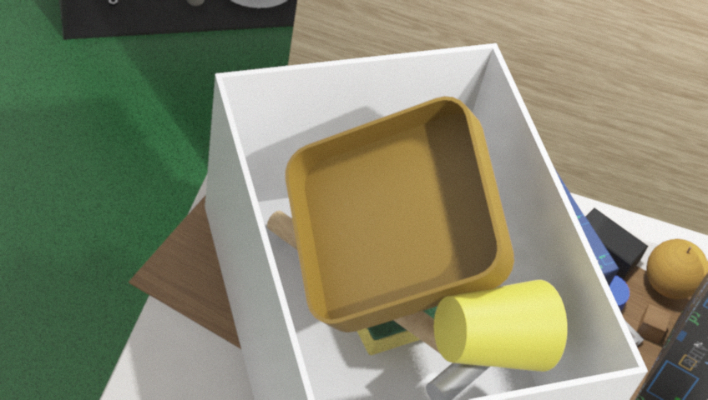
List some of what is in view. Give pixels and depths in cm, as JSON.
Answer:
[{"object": "cup", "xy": [503, 327], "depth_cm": 116.1}]

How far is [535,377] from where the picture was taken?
1338 mm

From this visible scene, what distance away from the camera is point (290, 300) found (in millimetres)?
1361

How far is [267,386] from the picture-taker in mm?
1209

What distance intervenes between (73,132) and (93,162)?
80 millimetres

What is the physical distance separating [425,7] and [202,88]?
0.830 metres

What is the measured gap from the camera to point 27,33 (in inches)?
97.46

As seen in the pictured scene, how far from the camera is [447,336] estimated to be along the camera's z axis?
46.50 inches

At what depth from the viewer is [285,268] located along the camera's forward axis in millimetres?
1385

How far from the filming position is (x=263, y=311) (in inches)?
46.42

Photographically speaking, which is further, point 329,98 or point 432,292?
point 329,98

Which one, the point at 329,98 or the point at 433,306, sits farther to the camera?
the point at 329,98

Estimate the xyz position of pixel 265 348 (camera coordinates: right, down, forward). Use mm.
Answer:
(-84, 140, 1196)

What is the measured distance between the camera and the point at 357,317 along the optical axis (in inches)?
47.22

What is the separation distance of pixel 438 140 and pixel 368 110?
0.122 meters

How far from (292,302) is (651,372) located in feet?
1.259

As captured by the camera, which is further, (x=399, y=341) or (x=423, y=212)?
(x=399, y=341)

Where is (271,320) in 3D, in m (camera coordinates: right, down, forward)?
(-0.074, 0.109, 1.147)
